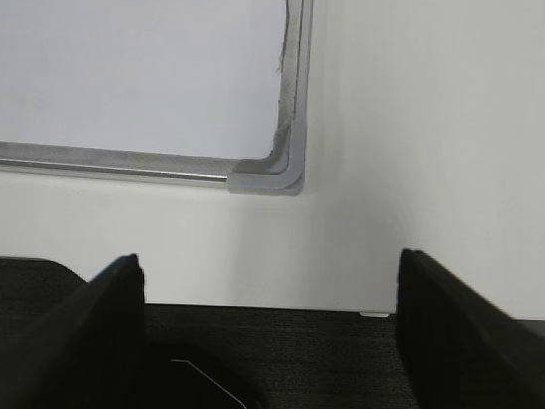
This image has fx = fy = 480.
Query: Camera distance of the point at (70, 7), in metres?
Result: Maybe 0.332 metres.
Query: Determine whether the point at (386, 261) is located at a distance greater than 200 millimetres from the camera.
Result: Yes.
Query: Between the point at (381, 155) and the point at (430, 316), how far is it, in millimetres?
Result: Looks like 215 millimetres.
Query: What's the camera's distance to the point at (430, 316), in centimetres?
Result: Somewhere near 10.1 centimetres.
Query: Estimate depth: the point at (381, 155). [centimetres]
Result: About 30.6 centimetres from the camera.
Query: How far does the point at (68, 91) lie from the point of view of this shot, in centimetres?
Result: That's 31.8 centimetres.
